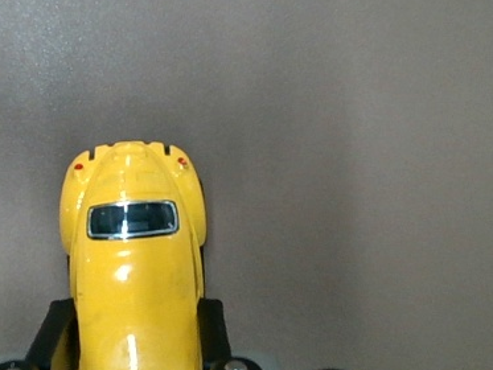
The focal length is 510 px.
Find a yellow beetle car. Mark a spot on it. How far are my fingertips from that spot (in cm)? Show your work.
Where the fingertips would meet: at (137, 324), depth ~ 16.4 cm
Yellow beetle car: at (131, 205), depth ~ 15.6 cm
Ahead = object depth - fingertip depth = 15.6 - 16.4 = -0.8 cm
Right of the fingertips ~ -0.1 cm
Down from the fingertips ~ -3.9 cm
Distance = sqrt(ahead**2 + right**2 + down**2) = sqrt((-0.8)**2 + (-0.1)**2 + (-3.9)**2) = 4.0 cm
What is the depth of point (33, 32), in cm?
17.5
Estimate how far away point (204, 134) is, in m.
0.184
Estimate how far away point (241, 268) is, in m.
0.189
